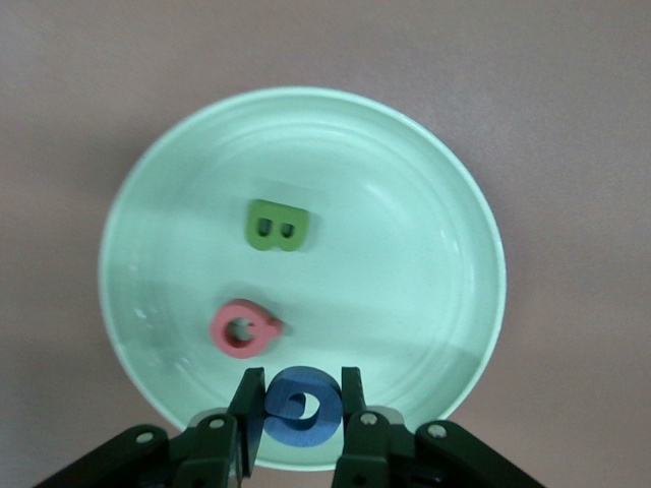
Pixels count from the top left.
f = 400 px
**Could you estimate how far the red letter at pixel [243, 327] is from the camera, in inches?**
9 inches.

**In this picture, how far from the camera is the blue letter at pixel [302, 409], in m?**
0.15 meters.

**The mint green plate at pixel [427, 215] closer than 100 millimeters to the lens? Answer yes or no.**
No.

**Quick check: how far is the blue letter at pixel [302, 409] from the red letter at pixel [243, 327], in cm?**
8 centimeters.

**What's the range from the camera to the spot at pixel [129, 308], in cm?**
20 centimeters.

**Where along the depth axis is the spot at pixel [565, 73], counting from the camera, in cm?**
19 centimeters.

